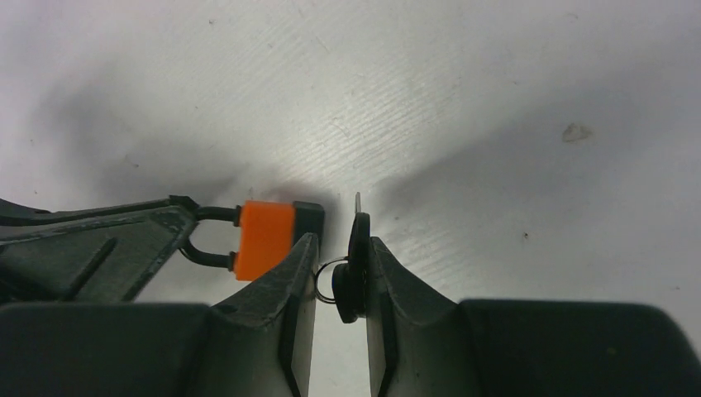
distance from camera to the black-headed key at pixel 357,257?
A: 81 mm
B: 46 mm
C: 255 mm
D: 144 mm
D
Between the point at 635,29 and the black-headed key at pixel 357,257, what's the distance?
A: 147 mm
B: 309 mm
A
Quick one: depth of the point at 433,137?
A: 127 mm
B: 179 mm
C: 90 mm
B
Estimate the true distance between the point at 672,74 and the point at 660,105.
13 mm
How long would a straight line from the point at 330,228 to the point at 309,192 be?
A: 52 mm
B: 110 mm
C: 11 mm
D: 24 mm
D
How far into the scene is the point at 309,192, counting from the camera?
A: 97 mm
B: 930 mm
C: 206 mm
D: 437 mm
C
